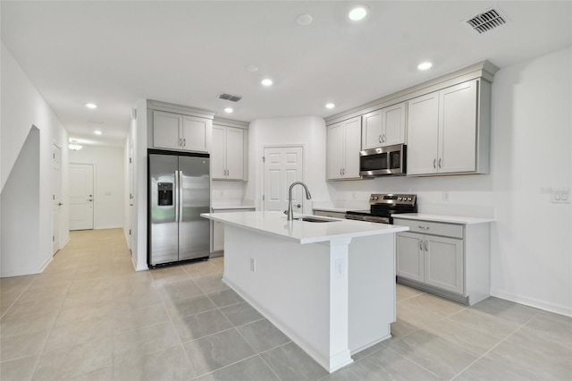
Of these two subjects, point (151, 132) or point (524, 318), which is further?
point (151, 132)

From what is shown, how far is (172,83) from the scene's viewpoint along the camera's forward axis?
3422 mm

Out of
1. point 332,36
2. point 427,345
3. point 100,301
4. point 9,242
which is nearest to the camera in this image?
point 427,345

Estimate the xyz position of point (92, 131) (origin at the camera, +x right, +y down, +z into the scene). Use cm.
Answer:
(-441, -134, 616)

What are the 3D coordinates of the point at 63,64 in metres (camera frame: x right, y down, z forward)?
(-2.37, -1.34, 2.88)

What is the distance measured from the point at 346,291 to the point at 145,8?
2.50 metres

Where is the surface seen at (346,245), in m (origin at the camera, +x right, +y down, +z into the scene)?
(0.40, 0.36, 1.79)

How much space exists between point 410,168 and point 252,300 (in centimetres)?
255

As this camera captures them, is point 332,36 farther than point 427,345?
Yes

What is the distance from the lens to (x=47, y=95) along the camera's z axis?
378 centimetres

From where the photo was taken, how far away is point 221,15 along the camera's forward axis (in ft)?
6.89

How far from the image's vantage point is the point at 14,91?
9.09ft

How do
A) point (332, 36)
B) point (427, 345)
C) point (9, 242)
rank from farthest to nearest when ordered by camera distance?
point (9, 242) > point (332, 36) > point (427, 345)

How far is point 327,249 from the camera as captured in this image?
5.74 feet

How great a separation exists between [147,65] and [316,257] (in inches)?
107

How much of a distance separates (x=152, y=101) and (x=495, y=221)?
4772 millimetres

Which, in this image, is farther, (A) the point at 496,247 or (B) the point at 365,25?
(A) the point at 496,247

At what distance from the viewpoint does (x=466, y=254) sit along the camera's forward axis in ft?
8.86

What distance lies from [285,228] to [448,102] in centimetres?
257

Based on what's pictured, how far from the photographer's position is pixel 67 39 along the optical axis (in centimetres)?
241

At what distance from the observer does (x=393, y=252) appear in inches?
83.8

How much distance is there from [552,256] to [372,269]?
2047mm

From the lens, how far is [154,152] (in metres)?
4.10
